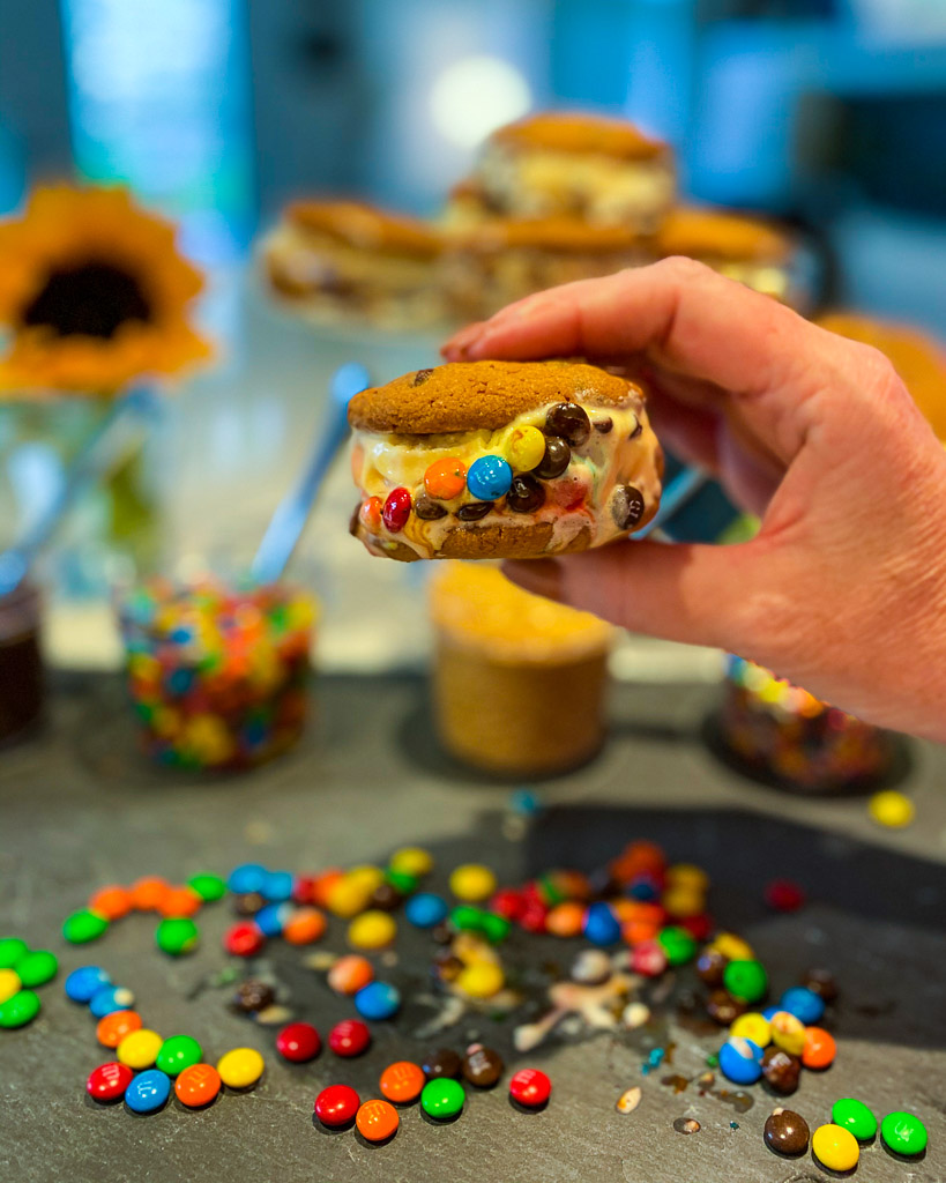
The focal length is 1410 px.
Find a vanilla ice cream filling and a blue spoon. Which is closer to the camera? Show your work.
Vanilla ice cream filling: at (561, 492), depth: about 32.3 cm
Blue spoon: at (308, 478), depth: about 50.6 cm
Depths: 32.3 < 50.6
Answer: vanilla ice cream filling
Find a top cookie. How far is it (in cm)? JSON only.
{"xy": [483, 396], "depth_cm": 31.8}
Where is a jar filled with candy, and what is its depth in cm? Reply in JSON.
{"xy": [217, 671], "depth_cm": 48.1}
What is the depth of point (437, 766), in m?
0.517
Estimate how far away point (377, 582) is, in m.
0.658
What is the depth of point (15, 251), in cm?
49.6
